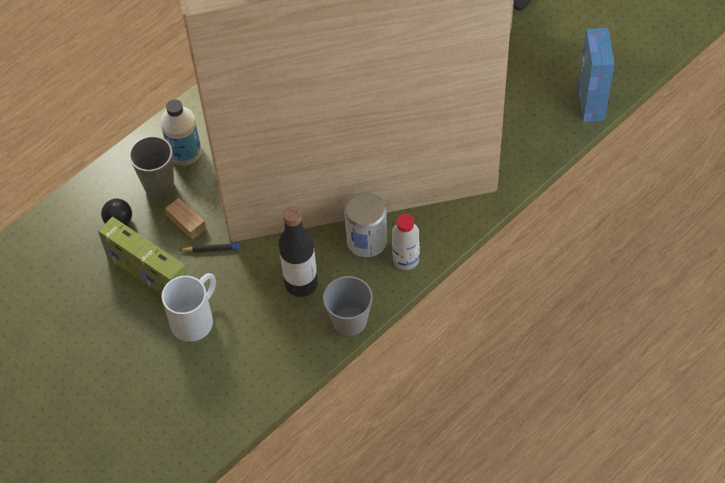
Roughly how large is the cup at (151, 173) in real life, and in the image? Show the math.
Physical span ≈ 12.0 cm
Opposite edges: (149, 136), (153, 198)
Apparent span = √((153 - 149)² + (198 - 136)²) = 62 px
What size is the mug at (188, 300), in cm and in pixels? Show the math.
Physical span ≈ 11.7 cm
Opposite edges: (188, 276), (188, 341)
Apparent span = 341 - 276 = 65 px
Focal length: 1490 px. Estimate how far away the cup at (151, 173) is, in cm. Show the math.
Depth = focal length · physical span / apparent span = 1490 · 12.0 / 62 = 288.4 cm
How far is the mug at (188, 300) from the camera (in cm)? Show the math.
Depth = focal length · physical span / apparent span = 1490 · 11.7 / 65 = 268.2 cm
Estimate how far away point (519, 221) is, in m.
3.76
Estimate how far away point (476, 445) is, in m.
3.44
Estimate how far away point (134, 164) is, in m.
2.70
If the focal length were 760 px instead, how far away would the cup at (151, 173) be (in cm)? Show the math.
Depth = focal length · physical span / apparent span = 760 · 12.0 / 62 = 147.1 cm
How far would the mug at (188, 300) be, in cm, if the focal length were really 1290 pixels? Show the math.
Depth = focal length · physical span / apparent span = 1290 · 11.7 / 65 = 232.2 cm
